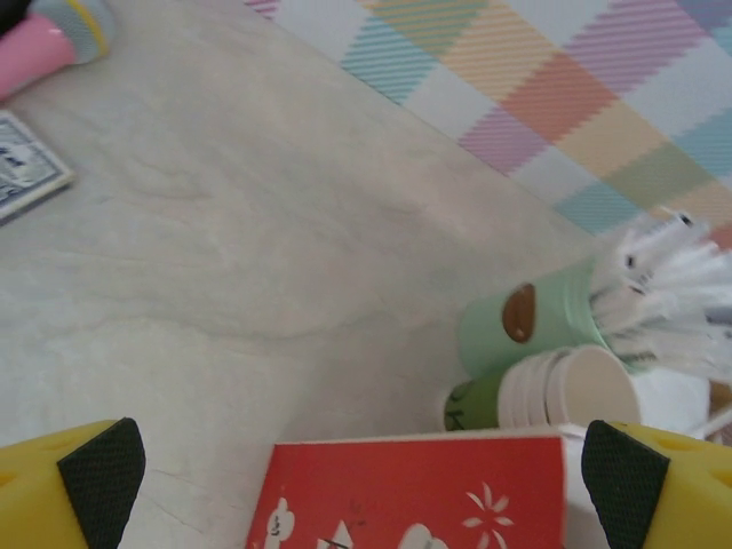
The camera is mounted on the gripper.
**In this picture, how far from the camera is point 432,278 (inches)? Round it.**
19 in

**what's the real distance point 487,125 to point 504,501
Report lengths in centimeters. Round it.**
48 cm

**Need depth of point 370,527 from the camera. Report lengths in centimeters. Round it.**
21 cm

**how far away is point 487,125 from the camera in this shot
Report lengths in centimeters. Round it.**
55 cm

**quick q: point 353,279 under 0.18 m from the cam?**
No

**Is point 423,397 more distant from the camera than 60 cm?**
No

